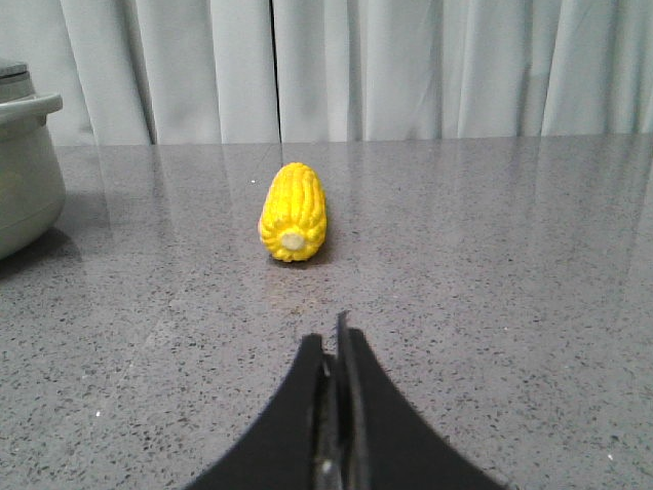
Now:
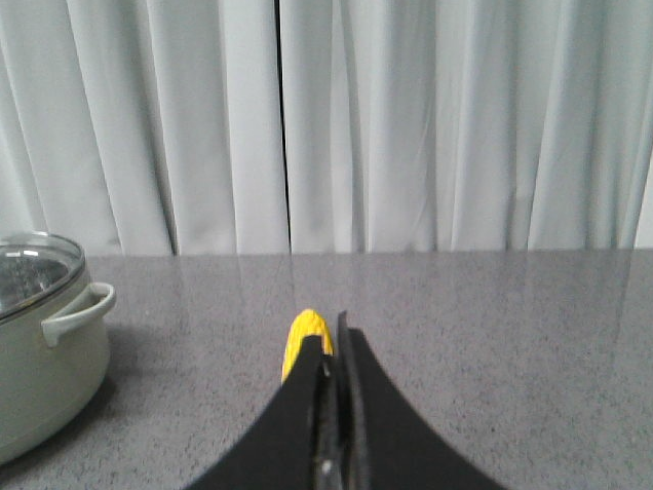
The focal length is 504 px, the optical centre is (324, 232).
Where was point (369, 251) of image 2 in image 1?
[366, 138]
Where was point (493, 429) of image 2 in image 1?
[509, 261]
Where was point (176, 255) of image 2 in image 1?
[154, 144]
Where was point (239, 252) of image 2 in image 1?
[224, 141]
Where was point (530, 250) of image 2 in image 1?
[544, 135]
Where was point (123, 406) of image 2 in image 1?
[78, 248]
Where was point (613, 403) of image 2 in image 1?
[650, 239]
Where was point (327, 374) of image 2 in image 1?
on the gripper
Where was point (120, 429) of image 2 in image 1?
[71, 265]
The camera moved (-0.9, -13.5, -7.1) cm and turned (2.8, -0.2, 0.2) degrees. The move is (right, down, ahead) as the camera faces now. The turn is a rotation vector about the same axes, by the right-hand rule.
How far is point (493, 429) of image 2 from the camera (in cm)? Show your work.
Same point in image 1: (509, 261)
Lens distortion: small
Without the rotation = (509, 261) rotated by (-2.8, 0.2, -0.2) degrees = (512, 285)
Disparity in y = 285 - 429 = -144 px
Pixels from centre = 285 - 232 = 53 px
Depth = (focal length * move down - pixels from centre * move ahead) / disparity = (504 * (-13.5) - 53 * (-7.1)) / (-144) = (-6804 - (-376.3)) / (-144) = -6427.7 / (-144) = 44.6 cm
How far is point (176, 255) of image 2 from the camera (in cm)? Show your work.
Same point in image 1: (154, 144)
Lens distortion: small
Without the rotation = (154, 144) rotated by (-2.8, 0.2, -0.2) degrees = (157, 170)
Disparity in y = 170 - 255 = -85 px
Pixels from centre = 170 - 232 = -62 px
Depth = (focal length * move down - pixels from centre * move ahead) / disparity = (504 * (-13.5) - (-62) * (-7.1)) / (-85) = (-6804 - 440.2) / (-85) = -7244.2 / (-85) = 85.2 cm
